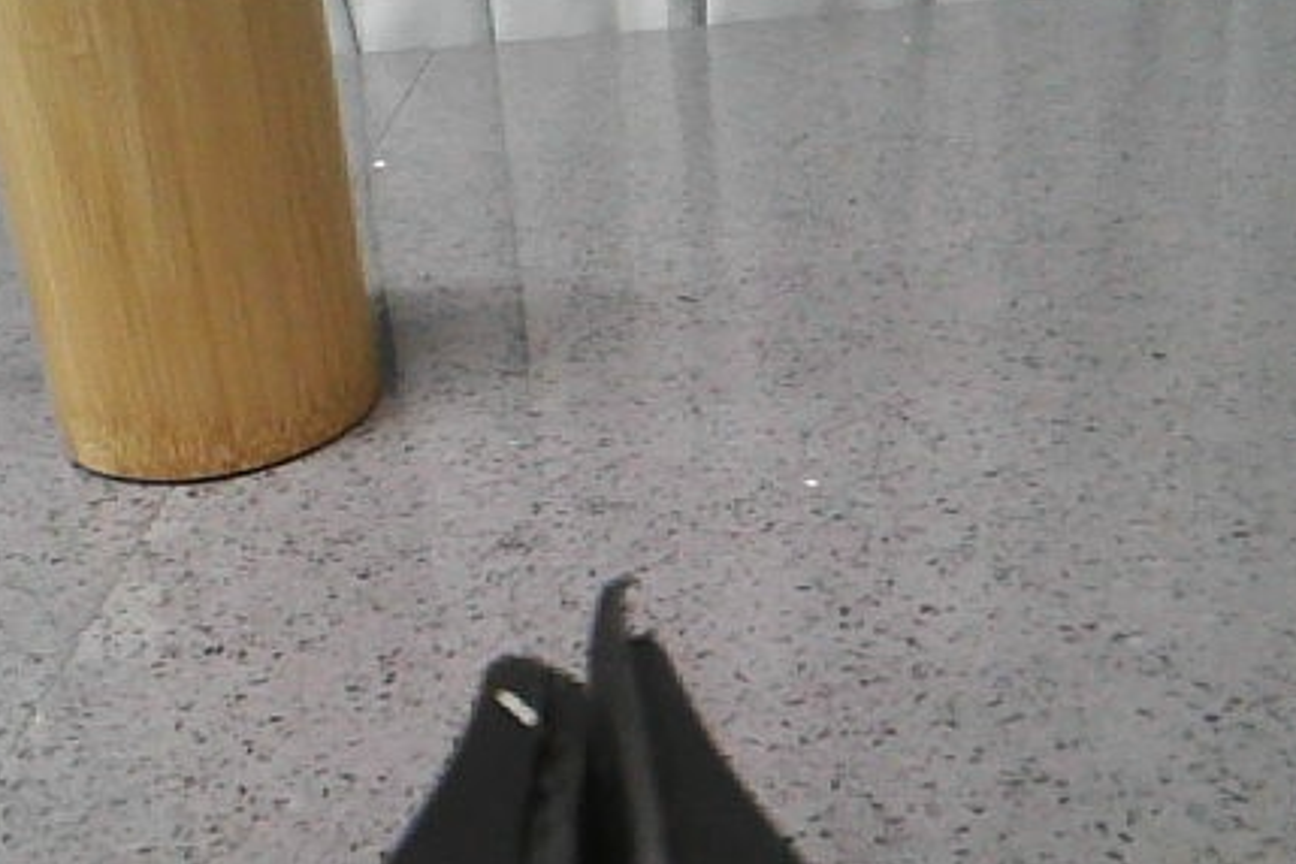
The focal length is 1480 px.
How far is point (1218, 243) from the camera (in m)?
0.427
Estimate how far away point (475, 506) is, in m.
0.331
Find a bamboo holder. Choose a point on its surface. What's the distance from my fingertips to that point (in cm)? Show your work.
Where the fingertips would meet: pixel (590, 765), depth ≈ 11.7 cm
Bamboo holder: pixel (143, 16), depth ≈ 31.1 cm
Ahead = object depth − fingertip depth = 31.1 − 11.7 = 19.4 cm
Right of the fingertips ≈ -8.8 cm
Down from the fingertips ≈ -10.3 cm
Total distance = √(ahead² + right² + down²) = √(19.4² + (-8.8)² + (-10.3)²) = 23.7 cm
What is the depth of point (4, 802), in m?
0.256
